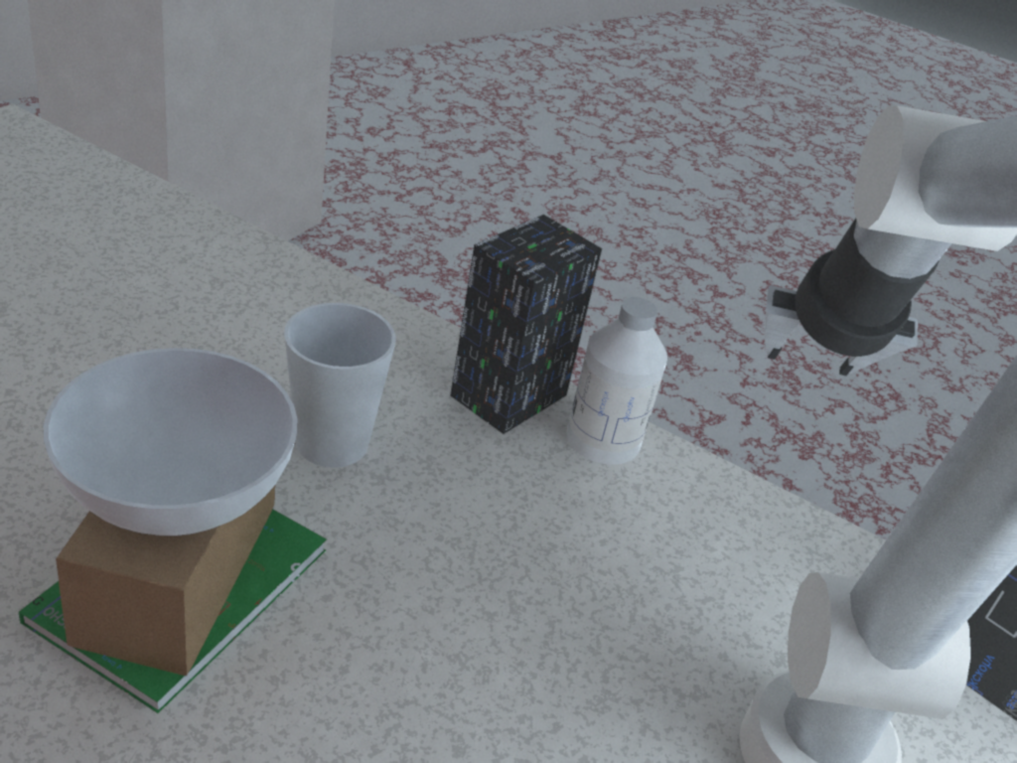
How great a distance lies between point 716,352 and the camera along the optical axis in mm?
2664

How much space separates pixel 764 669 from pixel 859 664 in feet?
0.584

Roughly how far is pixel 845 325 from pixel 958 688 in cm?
27.0

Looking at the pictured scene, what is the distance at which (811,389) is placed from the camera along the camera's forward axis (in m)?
2.604

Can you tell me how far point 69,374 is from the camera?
0.970 meters

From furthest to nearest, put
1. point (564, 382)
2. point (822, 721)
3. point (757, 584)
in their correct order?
point (564, 382), point (757, 584), point (822, 721)

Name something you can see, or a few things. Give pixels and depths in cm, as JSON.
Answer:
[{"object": "bowl", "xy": [170, 439], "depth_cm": 77.6}, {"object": "cup", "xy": [333, 390], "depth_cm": 86.7}]

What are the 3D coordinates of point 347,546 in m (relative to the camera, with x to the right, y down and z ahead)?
(-0.124, 0.127, 0.865)

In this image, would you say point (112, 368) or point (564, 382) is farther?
point (564, 382)

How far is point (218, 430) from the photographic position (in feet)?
2.560

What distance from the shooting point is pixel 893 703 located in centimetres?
67.8

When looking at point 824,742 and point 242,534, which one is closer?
point 824,742

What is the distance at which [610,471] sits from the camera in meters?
0.980

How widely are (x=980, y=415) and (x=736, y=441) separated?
188.4 cm

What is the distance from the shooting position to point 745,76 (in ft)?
13.325

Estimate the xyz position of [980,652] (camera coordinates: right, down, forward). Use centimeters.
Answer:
(35.0, 20.0, 83.2)

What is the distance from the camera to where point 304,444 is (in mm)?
922

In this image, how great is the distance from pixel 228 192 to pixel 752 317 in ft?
4.248
